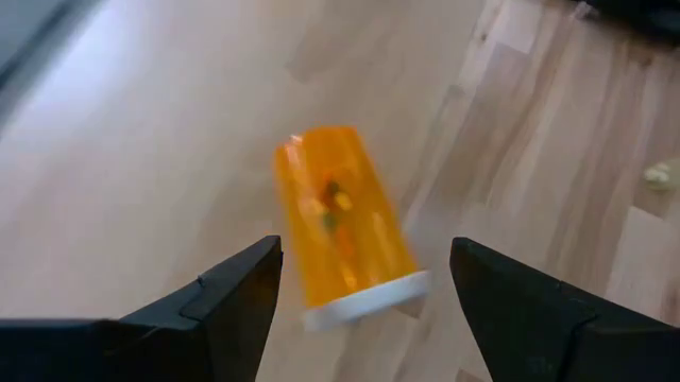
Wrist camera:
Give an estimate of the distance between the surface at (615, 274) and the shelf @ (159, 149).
Roughly 35.5 centimetres.

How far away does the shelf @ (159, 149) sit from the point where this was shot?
Somewhere near 16.6 centimetres.

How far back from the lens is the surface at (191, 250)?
15.3 centimetres from the camera.

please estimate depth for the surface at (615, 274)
I'd estimate 28.8 centimetres.

